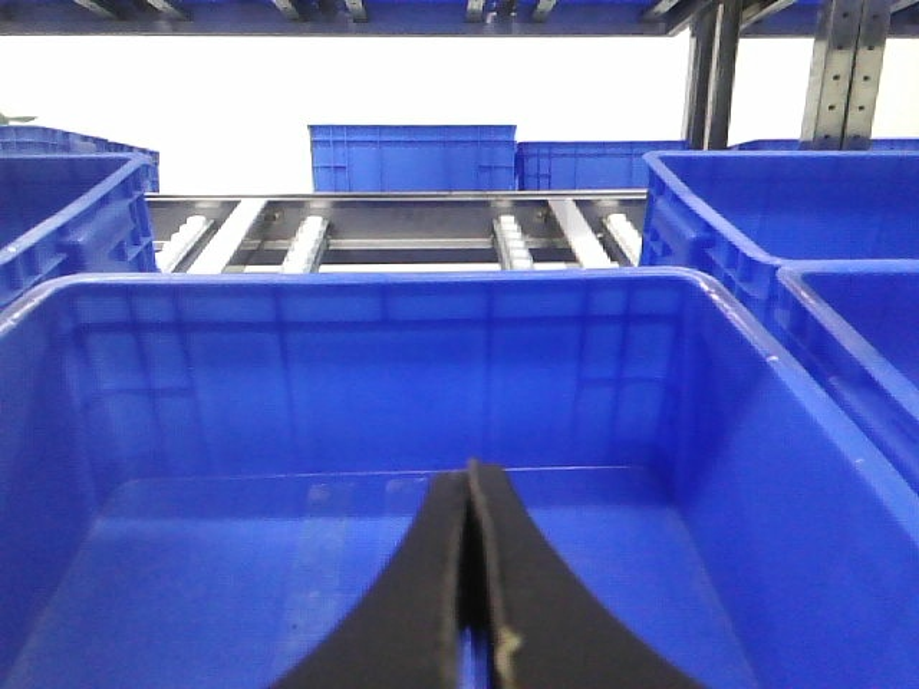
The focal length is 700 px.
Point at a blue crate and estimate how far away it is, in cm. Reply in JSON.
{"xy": [355, 158], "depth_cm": 118.5}
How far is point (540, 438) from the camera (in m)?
0.497
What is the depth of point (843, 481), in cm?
29.3
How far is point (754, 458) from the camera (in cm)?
36.7
